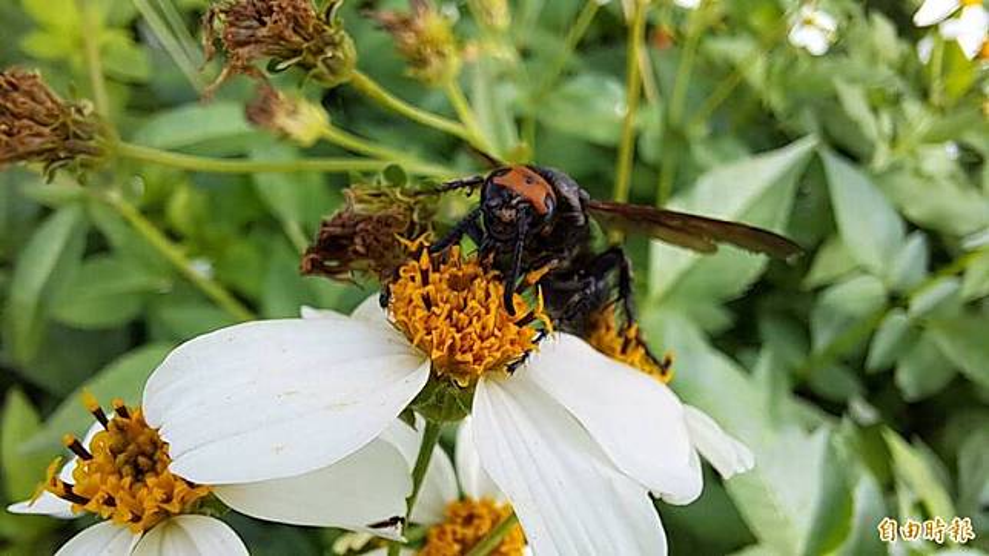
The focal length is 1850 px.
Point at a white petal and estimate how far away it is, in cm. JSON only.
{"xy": [280, 397], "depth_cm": 9.8}
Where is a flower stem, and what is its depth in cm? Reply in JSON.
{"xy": [249, 163], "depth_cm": 13.6}
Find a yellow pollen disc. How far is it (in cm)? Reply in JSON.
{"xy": [125, 475], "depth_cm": 10.6}
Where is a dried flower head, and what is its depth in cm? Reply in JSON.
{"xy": [369, 232], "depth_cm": 10.9}
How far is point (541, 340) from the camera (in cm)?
10.7
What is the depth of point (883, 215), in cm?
15.2
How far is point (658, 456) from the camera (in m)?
0.101
